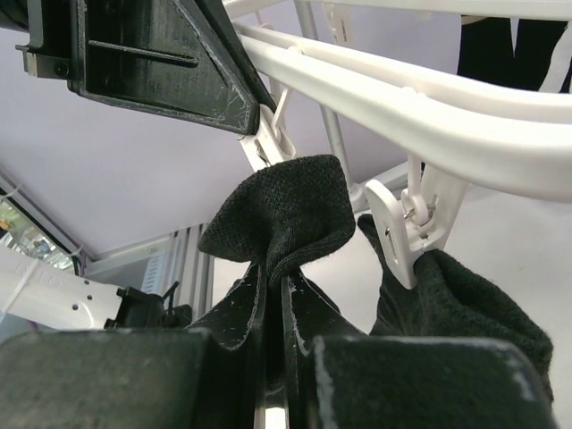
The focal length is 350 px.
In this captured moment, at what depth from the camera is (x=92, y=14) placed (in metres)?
0.14

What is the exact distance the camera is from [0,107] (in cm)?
56.3

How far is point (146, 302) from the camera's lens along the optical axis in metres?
0.47

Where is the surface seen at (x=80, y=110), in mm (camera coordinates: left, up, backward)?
(341, 178, -577)

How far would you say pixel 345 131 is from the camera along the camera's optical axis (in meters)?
0.63

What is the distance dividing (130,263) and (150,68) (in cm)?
67.3

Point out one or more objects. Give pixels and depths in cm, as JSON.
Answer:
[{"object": "edge clip", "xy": [266, 148], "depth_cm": 14.4}]

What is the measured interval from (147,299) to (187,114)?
386mm

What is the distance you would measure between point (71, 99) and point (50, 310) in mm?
353

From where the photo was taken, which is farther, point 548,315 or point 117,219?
point 117,219

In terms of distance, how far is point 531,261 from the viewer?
474 millimetres

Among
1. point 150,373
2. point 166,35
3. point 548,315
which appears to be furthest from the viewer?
point 548,315

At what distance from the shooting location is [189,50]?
13.9 centimetres

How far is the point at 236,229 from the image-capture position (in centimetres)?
12.1

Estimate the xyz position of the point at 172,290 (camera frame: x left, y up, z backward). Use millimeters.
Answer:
(182, -116, -558)

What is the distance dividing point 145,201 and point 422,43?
58.2 cm

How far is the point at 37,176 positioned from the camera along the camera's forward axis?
650 mm

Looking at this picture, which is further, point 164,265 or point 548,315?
point 164,265
